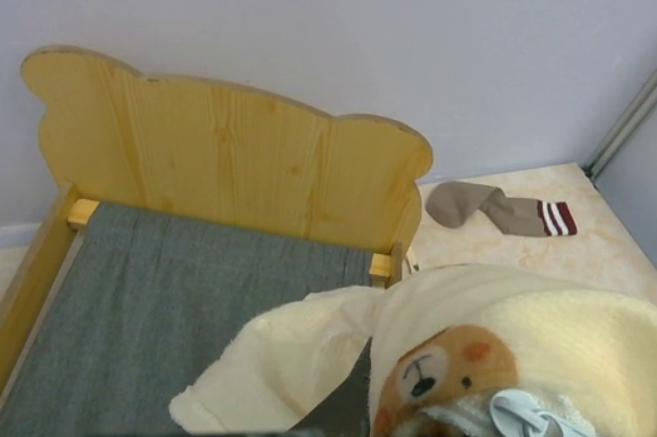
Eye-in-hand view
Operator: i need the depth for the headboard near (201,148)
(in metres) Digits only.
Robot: 0.467
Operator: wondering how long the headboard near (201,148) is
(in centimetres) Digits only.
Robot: 36.0
